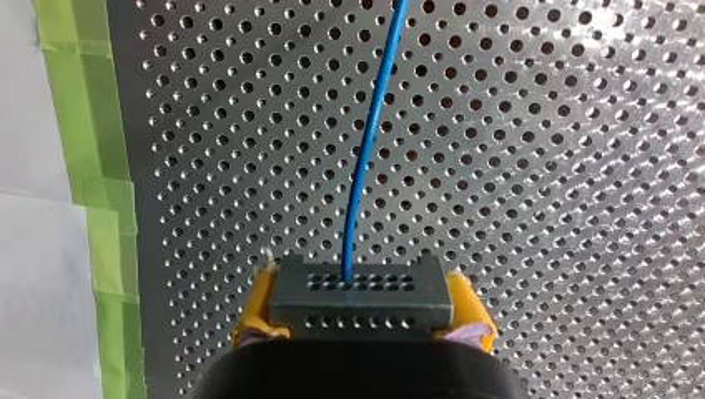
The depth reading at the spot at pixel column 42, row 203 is 40.4 cm.
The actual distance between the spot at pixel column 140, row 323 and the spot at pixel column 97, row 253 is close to 7.4 cm.
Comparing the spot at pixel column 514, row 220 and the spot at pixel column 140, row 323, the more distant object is the spot at pixel column 140, row 323.
